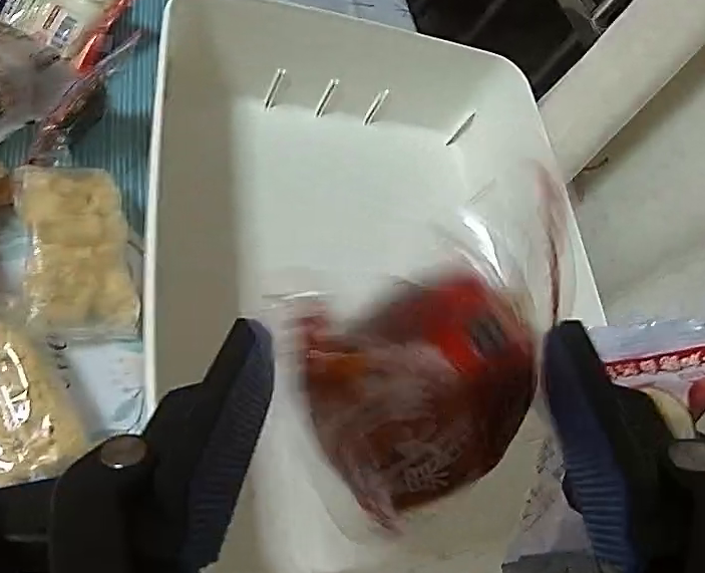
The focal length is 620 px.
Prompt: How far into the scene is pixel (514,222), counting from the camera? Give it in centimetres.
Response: About 40.3 cm.

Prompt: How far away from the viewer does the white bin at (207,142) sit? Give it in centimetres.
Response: About 37.3 cm.

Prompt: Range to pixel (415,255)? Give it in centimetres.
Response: About 40.8 cm.

